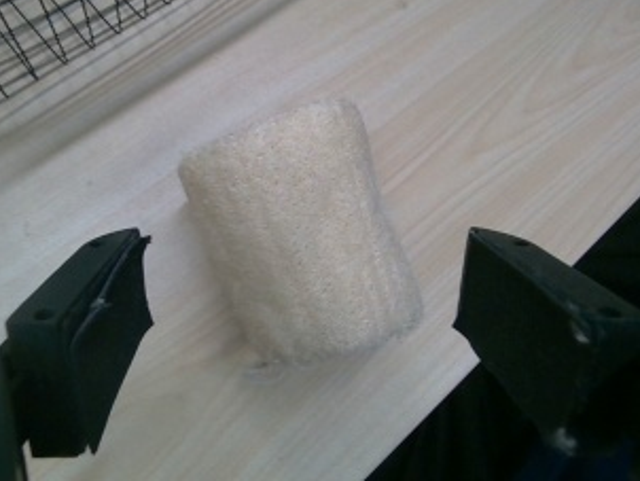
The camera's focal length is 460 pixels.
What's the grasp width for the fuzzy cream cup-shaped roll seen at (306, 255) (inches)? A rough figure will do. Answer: 2in.
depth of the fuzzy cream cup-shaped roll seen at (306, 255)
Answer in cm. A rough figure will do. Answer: 13cm.
